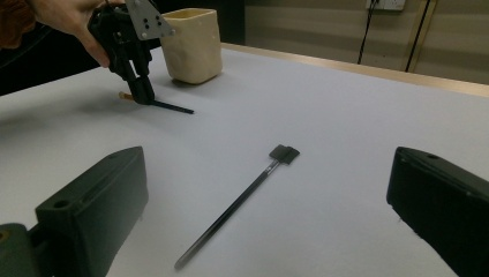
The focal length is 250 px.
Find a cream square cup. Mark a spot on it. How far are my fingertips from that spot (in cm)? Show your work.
Where the fingertips would meet: pixel (263, 152), depth ~ 11.2 cm
Cream square cup: pixel (190, 47), depth ~ 40.3 cm
Forward = object depth - fingertip depth = 40.3 - 11.2 = 29.1 cm
Right of the fingertips ~ -9.4 cm
Down from the fingertips ~ -15.1 cm
Total distance = sqrt(forward**2 + right**2 + down**2) = sqrt(29.1**2 + (-9.4)**2 + (-15.1)**2) = 34.1 cm
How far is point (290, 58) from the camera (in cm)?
57.1
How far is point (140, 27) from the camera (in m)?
0.315
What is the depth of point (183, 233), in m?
0.201
